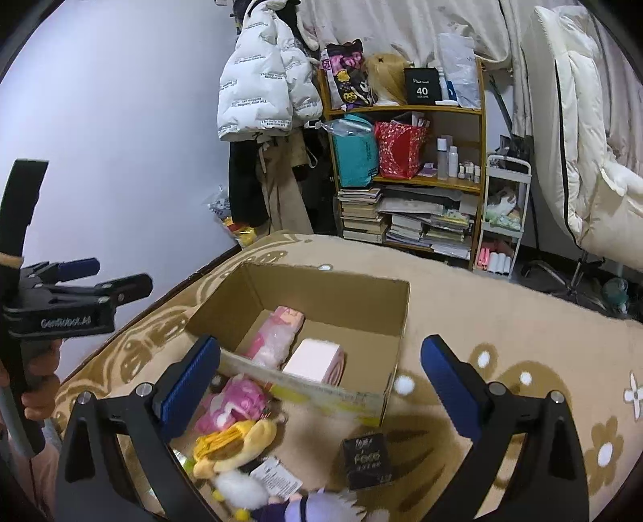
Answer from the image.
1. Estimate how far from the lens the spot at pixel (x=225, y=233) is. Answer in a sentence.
The spot at pixel (x=225, y=233) appears at a camera distance of 138.4 centimetres.
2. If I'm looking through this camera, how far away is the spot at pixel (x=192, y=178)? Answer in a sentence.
The spot at pixel (x=192, y=178) has a depth from the camera of 112.2 centimetres.
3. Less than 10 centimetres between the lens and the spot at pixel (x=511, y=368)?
No
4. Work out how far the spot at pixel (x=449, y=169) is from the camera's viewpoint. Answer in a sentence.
The distance between the lens and the spot at pixel (x=449, y=169) is 93.0 centimetres.
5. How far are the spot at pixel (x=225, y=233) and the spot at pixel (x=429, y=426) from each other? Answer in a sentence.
The direct distance between the spot at pixel (x=225, y=233) and the spot at pixel (x=429, y=426) works out to 140.0 centimetres.
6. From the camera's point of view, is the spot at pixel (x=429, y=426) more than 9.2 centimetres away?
Yes
